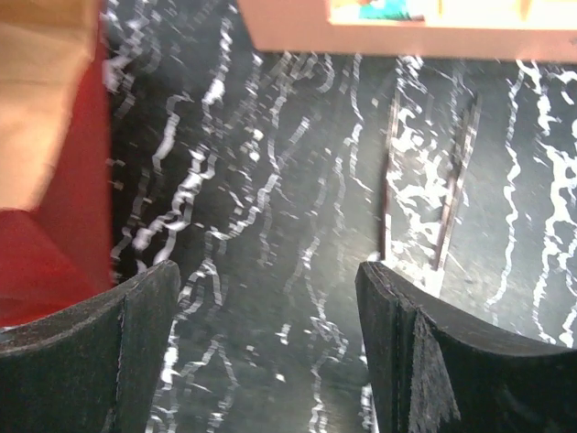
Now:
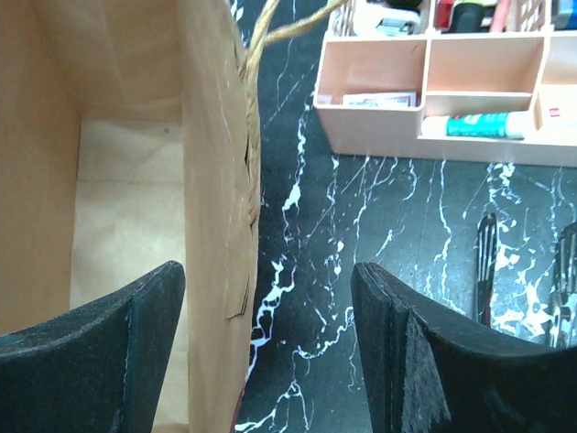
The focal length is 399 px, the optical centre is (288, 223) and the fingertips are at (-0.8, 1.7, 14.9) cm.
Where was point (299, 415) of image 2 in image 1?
[210, 291]
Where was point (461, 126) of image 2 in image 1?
[371, 12]
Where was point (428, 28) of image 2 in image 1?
out of view
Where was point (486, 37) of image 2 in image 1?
out of view
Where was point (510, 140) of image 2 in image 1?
[413, 23]
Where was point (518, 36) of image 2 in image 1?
out of view
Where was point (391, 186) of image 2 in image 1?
[310, 80]
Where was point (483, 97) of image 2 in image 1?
out of view
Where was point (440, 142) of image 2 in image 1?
[352, 30]
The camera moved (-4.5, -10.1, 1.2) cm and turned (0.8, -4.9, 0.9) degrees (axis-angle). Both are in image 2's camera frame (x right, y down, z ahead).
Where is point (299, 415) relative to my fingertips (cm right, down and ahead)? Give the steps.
In image 1: (210, 291)
Lens distortion: small
Corrected for the turn = (210, 291) rotated by (-0.8, 4.9, -0.9) degrees = (246, 297)
Parallax in y = 297 - 415 = -118 px
Pixels from centre = 297 - 223 = 74 px
Depth = (focal length * move down - pixels from centre * move ahead) / parallax = (399 * (-10.1) - 74 * 1.2) / (-118) = (-4029.9 - 88.8) / (-118) = -4118.7 / (-118) = 34.9 cm
Right of the camera = (x - centre x) * depth / focal length = (299 - 288) * 34.9 / 399 = 1.0 cm
Down from the camera = (y - centre y) * depth / focal length = (415 - 223) * 34.9 / 399 = 16.8 cm
From the fingertips = (right, down, depth) - fingertips = (1.0, 16.8, 34.9) - (-0.8, 1.7, 14.9) = (1.8, 15.1, 20.0) cm
Between the fingers? no
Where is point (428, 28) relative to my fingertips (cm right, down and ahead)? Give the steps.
In image 1: out of view, so can't triangulate
Depth by eye ≈ 30.6 cm
Right of the camera ≈ 10.8 cm
Down from the camera ≈ -15.1 cm
From the fingertips = (right, down, depth) - fingertips = (10.8, -15.1, 30.6) - (-0.8, 1.7, 14.9) = (11.6, -16.8, 15.7) cm
Between the fingers? no
